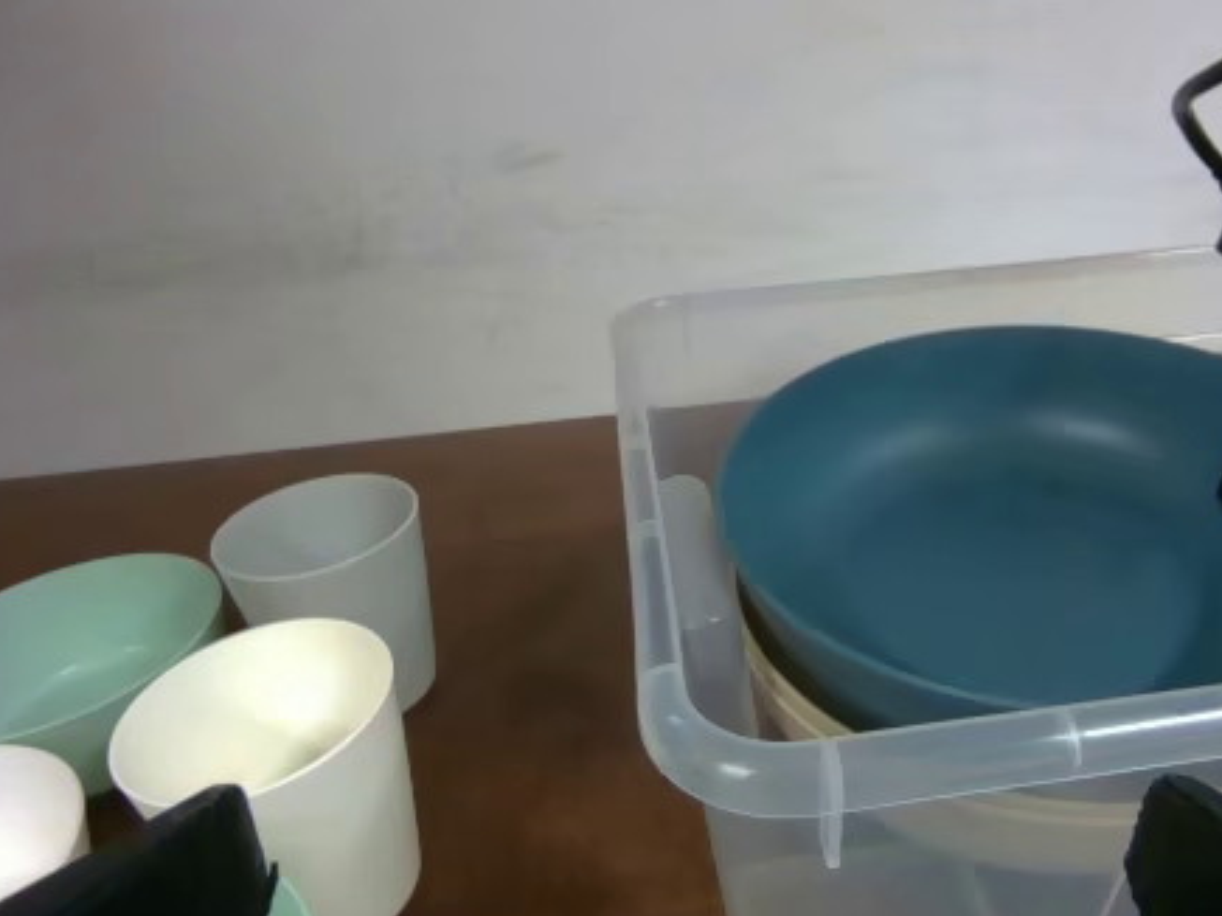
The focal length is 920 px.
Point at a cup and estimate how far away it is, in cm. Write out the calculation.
Location: (265, 717)
Endpoints: (180, 664), (416, 846)
Span in pixels = sqrt((416 - 180)^2 + (846 - 664)^2) = 298 px
Actual span: about 9.0 cm
Depth = focal length * actual span / span in pixels = 920 * 9.0 / 298 = 27.8 cm
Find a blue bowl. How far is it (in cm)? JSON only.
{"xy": [964, 445], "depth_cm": 33.9}
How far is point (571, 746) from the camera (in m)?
0.35
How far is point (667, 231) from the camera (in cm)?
56.6
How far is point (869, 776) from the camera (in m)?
0.15
